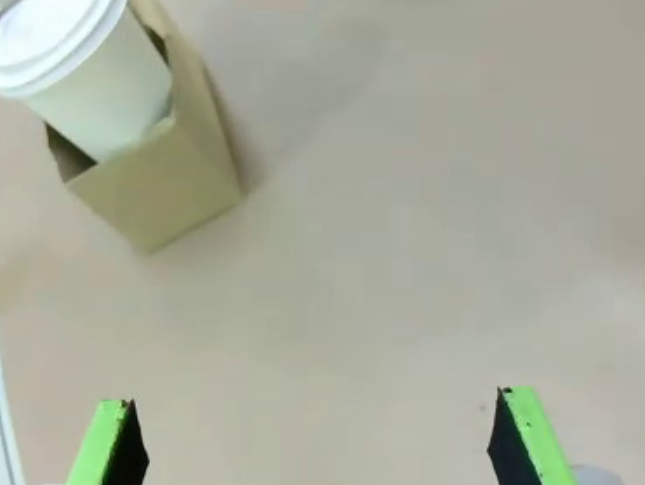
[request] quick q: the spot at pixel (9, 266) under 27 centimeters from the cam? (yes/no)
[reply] No
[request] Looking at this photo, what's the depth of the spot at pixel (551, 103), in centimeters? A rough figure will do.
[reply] Depth: 37 centimeters.
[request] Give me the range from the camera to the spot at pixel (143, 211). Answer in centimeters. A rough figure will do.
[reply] 40 centimeters, roughly.
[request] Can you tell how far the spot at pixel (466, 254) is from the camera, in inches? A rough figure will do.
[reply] Its depth is about 14 inches.
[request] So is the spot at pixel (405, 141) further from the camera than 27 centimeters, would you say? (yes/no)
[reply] Yes
